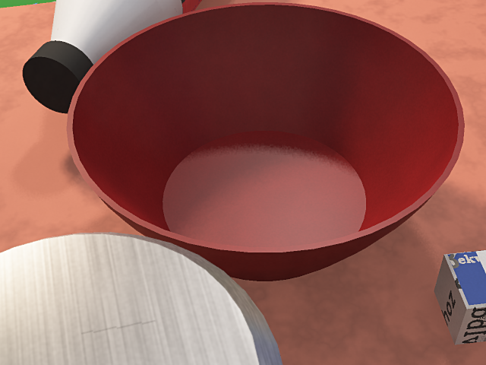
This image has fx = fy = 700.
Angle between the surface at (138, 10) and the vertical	31°
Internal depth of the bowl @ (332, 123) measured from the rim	49 mm
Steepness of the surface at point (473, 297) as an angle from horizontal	0°
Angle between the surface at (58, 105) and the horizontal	90°
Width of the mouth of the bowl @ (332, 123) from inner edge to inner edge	139 mm
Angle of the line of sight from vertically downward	46°
